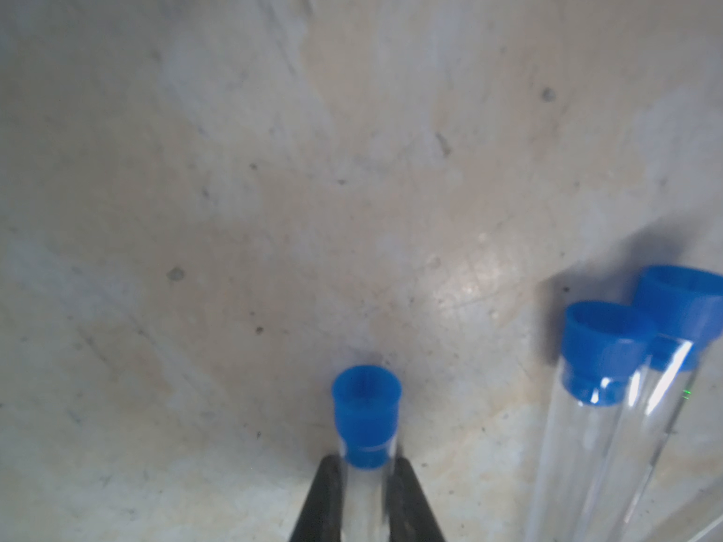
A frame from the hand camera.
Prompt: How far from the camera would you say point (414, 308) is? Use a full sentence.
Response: From the lens, point (414, 308) is about 6.8 centimeters away.

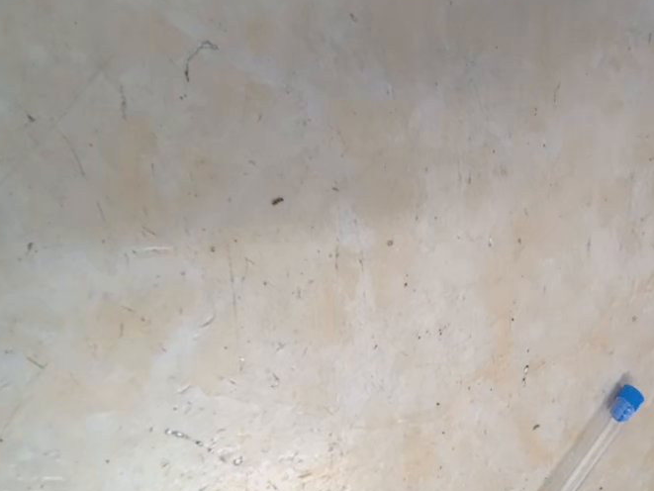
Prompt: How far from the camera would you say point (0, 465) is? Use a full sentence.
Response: From the lens, point (0, 465) is about 25.1 centimeters away.

